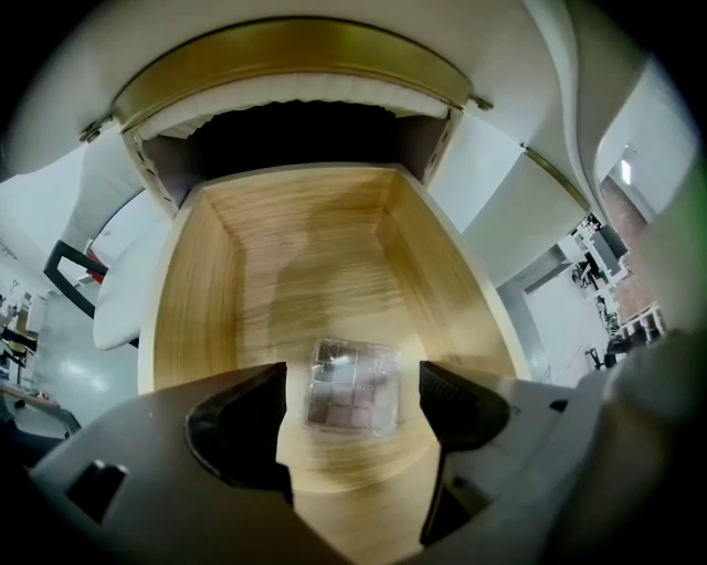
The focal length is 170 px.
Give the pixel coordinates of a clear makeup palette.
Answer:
(349, 400)

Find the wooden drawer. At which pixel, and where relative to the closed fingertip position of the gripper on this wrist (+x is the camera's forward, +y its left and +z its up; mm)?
[210, 298], offset (8, 130, 38)

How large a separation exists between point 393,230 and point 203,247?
0.648 ft

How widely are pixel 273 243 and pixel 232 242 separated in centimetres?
5.1

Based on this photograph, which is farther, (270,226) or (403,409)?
(270,226)

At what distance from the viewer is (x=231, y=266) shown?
0.548 feet

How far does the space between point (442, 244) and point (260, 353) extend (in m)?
0.201

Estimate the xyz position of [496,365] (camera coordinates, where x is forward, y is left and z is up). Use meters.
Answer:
(0.086, -0.100, -0.059)

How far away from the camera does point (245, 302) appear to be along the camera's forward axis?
6.76 inches

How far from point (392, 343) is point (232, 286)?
187 mm

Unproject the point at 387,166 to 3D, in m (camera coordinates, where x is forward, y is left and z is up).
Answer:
(0.162, -0.039, 0.129)

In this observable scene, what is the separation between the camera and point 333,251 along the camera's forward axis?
21.3 cm

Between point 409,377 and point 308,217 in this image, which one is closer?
point 409,377

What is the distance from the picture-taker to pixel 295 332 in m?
0.167

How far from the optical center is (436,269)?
136 mm

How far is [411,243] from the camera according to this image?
165mm

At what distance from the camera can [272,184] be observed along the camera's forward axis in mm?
141

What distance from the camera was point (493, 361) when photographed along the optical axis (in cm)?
8.9

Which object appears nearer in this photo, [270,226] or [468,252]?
[468,252]
